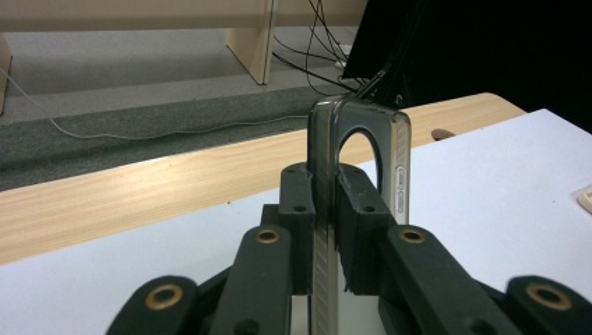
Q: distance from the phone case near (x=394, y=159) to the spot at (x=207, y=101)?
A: Somewhere around 1.52 metres.
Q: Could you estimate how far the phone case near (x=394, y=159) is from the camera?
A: Approximately 0.14 metres.
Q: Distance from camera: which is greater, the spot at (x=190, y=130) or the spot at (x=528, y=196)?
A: The spot at (x=190, y=130).
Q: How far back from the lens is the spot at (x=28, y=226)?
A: I'd estimate 0.26 metres.
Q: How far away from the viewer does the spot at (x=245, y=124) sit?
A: 1.45 metres from the camera.
